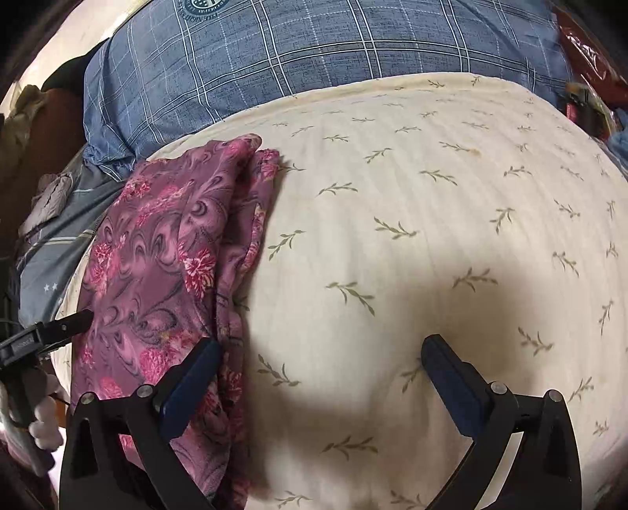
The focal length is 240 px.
please estimate depth for point (x=270, y=393)
In metres, please. Answer in JSON. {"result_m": 0.116}
Depth estimate for point (x=135, y=266), please. In metres, please. Answer in JSON. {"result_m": 0.132}
How far from the camera would you say point (x=442, y=303) is, in metres? Answer in JSON. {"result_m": 0.111}
